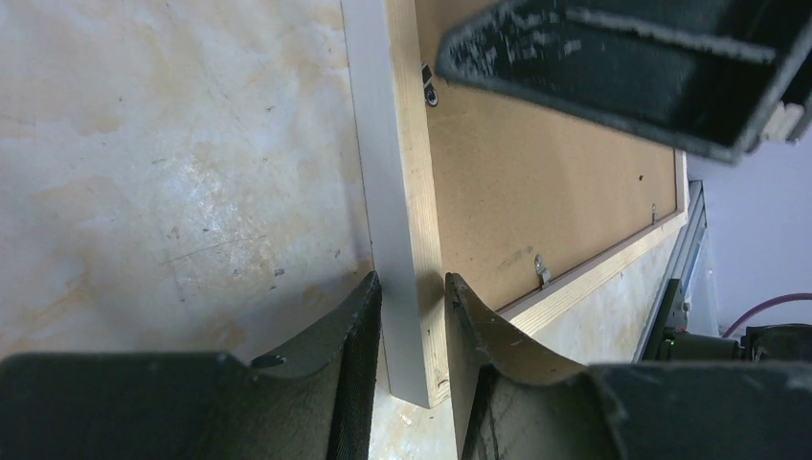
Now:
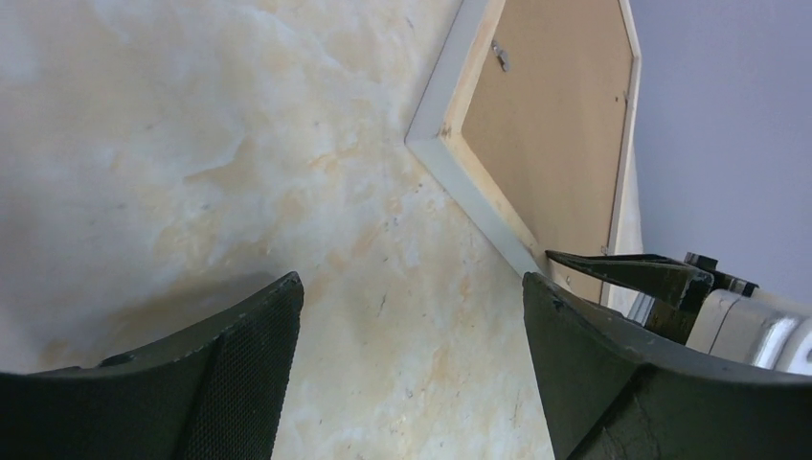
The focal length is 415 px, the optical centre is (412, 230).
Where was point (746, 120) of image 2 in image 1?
out of view
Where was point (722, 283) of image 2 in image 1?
moved
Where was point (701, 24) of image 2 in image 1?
out of view
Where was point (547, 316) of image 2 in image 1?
on the gripper
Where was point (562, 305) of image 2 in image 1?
on the gripper
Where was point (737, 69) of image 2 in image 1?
out of view
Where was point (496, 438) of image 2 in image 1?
out of view
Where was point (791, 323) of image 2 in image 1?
out of view
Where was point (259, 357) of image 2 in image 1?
on the gripper
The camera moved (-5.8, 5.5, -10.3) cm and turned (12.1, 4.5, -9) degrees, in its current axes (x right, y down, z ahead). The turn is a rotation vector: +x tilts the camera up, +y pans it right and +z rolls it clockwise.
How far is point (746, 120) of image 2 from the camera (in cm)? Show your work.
In image 1: out of view, so can't triangulate
Depth by eye: about 59.2 cm
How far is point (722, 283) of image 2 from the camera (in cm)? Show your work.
In image 1: it moved, so can't triangulate
Depth by eye: about 20.0 cm
